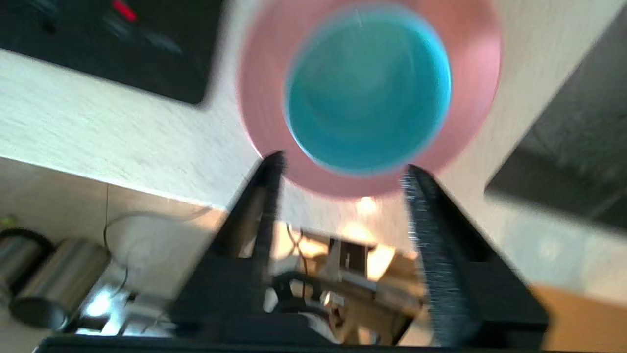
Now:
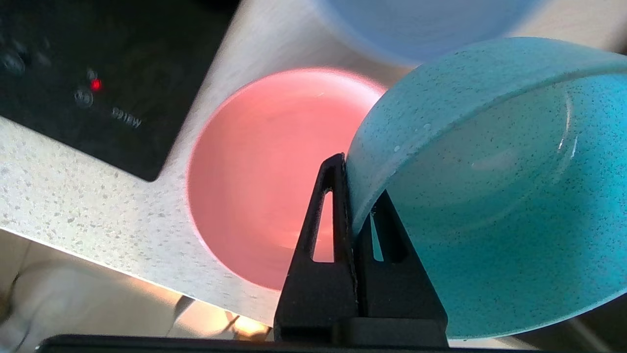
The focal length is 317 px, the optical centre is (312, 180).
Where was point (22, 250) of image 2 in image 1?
[103, 205]
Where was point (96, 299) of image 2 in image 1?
[173, 241]
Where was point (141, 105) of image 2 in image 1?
[178, 29]
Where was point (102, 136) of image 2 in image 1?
[147, 70]
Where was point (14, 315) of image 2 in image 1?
[112, 261]
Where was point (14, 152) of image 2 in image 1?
[75, 100]
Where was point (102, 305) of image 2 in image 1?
[178, 245]
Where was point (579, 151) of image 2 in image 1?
out of view
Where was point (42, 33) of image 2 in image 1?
out of view
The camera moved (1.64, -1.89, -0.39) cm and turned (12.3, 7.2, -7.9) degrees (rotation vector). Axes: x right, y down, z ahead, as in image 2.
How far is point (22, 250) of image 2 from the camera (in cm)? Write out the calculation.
Same point in image 1: (103, 205)
Lens distortion: small
Corrected for the turn = (103, 205) rotated by (-12.3, -7.2, 7.9) degrees = (25, 245)
Parallax in y = 245 - 250 = -5 px, too small to triangulate
Depth: about 110.5 cm
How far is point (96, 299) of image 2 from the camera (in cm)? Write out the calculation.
Same point in image 1: (173, 241)
Lens distortion: small
Corrected for the turn = (173, 241) rotated by (-12.3, -7.2, 7.9) degrees = (98, 297)
Parallax in x = 98 - 96 = 2 px, too small to triangulate
Depth: about 119.6 cm
